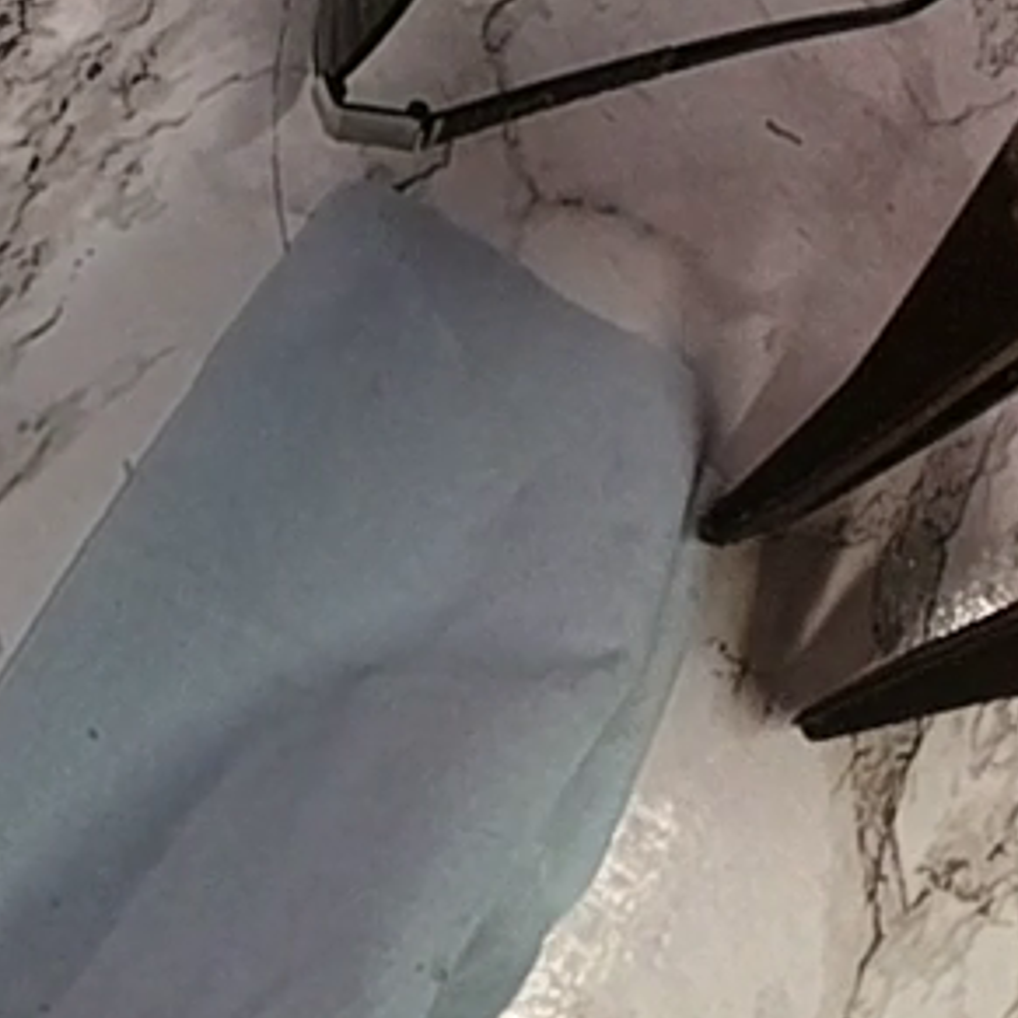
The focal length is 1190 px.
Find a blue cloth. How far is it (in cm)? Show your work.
Position in the image: (288, 785)
Edges: (74, 561), (580, 894)
Apparent size = √((580 - 74)² + (894 - 561)²) = 606 px
Actual size ≈ 8.0 cm
Depth = focal length × actual size / apparent size = 1190 × 8.0 / 606 = 15.7 cm
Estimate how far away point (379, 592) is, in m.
0.155
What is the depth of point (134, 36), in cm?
17.0
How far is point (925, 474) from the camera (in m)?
0.187
